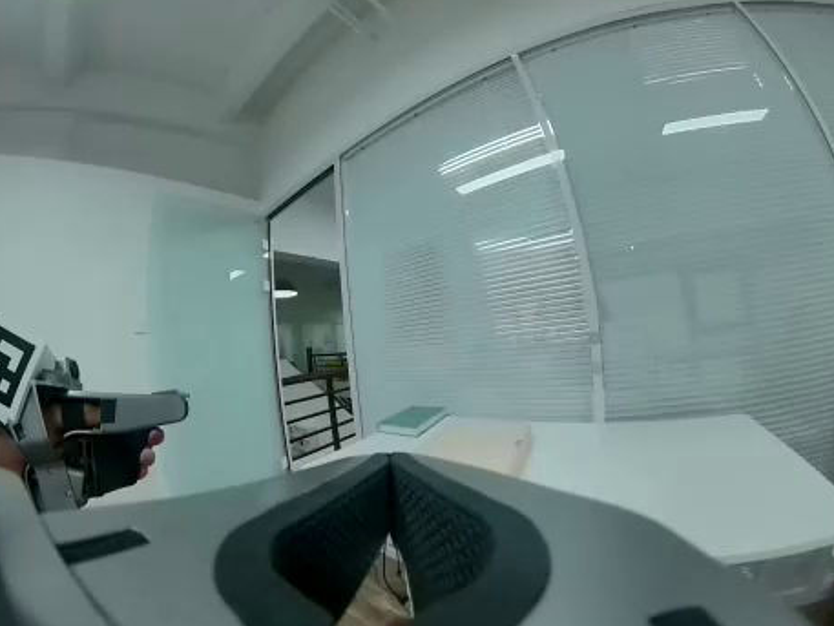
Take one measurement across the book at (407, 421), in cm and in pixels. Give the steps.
Physical size ≈ 21.7 cm
Endpoints: (382, 421), (440, 421)
Apparent size = 440 − 382 = 58 px
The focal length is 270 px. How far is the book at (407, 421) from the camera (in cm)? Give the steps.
Distance from the camera = focal length × physical size ÷ apparent size = 270 × 21.7 ÷ 58 = 101.0 cm
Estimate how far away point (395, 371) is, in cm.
127.6
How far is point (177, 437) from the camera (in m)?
1.457
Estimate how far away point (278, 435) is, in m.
1.959
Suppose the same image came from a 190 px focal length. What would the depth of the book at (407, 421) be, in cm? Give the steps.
Distance from the camera = focal length × physical size ÷ apparent size = 190 × 21.7 ÷ 58 = 71.1 cm
